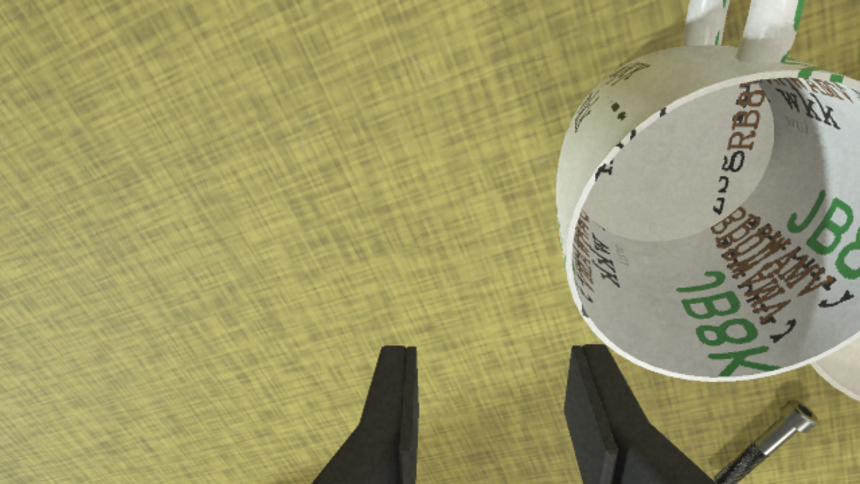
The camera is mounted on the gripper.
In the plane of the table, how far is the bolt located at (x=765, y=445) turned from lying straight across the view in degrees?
65°.
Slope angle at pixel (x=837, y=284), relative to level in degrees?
89°.
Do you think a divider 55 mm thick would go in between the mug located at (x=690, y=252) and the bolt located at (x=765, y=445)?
Yes.
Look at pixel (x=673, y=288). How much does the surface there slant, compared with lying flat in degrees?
84°.
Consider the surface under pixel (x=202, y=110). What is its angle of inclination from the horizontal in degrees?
0°.
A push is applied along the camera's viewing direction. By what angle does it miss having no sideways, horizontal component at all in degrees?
29°.
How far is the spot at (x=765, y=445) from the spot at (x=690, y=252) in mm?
105 mm.
